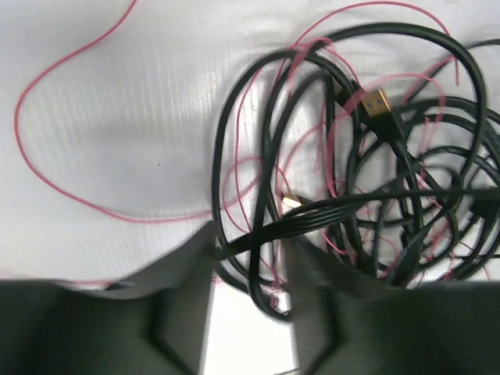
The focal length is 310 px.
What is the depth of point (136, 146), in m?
0.176
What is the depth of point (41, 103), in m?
0.159
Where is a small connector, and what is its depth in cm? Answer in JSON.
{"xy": [376, 101], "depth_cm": 17.8}
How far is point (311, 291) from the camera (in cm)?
8.3
